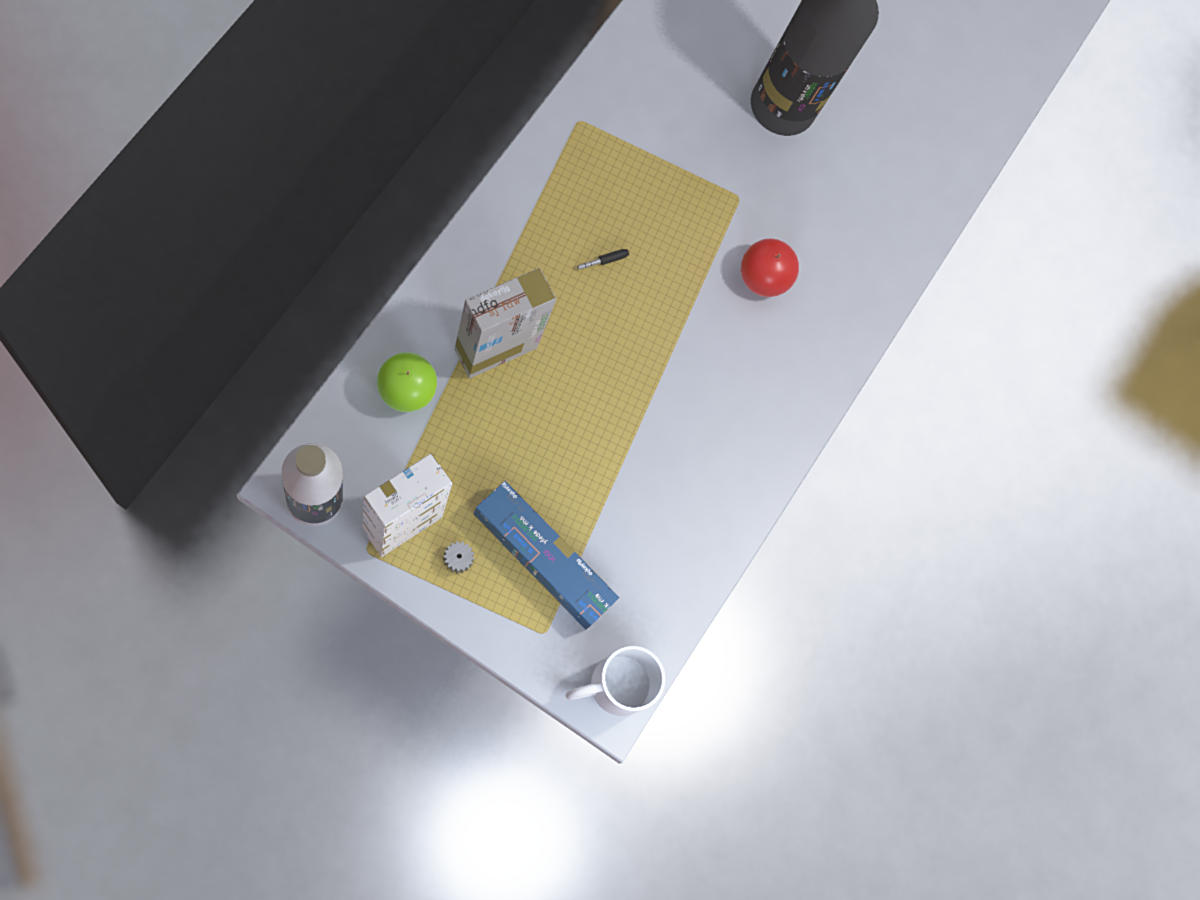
how far away is the box at [405, 504] from the mug at [625, 682]
Answer: 1 ft.
how far away is pixel [62, 800] from the gear at [461, 553]
Answer: 4 ft.
how far away is the bottle at [313, 484] from pixel [786, 766]
Answer: 4 ft.
how far away is pixel [1135, 566] from pixel [1081, 98]
Answer: 3 ft.
how far away is pixel [841, 520] from pixel [513, 315]
Answer: 4 ft.
How far is the gear at [461, 553] from where the picture was taken?
Answer: 5 ft.
